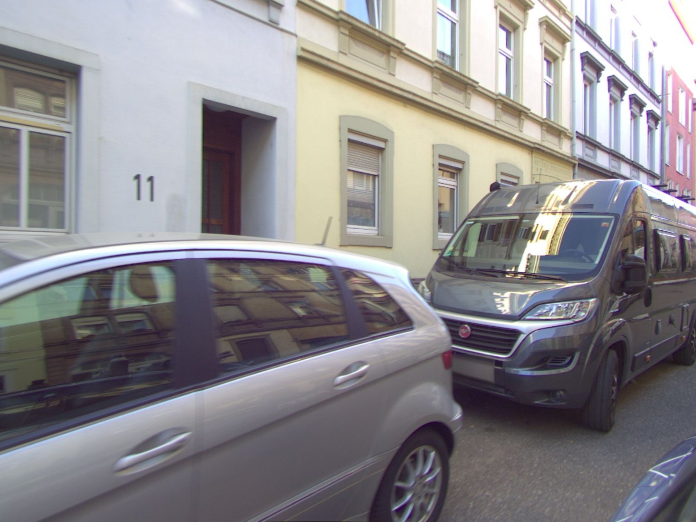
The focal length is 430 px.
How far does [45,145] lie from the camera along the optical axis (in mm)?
4858

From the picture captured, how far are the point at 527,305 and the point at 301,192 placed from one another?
383cm

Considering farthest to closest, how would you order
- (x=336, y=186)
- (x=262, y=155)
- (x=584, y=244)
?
(x=336, y=186) → (x=262, y=155) → (x=584, y=244)

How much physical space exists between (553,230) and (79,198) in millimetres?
7174

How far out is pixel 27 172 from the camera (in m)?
4.39

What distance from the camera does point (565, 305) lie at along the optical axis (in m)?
4.08

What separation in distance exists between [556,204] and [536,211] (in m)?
0.22

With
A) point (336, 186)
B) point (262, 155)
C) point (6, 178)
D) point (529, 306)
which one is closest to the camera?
point (529, 306)

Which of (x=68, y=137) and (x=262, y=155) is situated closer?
(x=68, y=137)

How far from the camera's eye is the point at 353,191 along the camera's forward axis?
25.6 feet

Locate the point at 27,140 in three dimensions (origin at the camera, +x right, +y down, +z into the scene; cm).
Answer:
(-344, -124, 438)

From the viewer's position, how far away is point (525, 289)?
13.5 feet

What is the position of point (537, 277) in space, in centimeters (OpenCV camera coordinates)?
(184, 16, 436)

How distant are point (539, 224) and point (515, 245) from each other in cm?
149

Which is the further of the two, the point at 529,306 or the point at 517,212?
the point at 517,212

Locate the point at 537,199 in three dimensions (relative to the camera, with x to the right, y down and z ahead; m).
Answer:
(2.23, -0.70, 5.29)

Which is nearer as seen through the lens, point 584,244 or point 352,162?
point 584,244

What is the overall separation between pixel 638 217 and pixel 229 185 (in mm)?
5571

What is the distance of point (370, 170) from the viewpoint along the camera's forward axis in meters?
7.94

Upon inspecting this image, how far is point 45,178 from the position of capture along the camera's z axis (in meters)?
4.85

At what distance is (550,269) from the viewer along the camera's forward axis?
4.39 m

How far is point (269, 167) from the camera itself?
256 inches

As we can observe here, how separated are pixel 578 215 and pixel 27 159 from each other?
5.96 meters
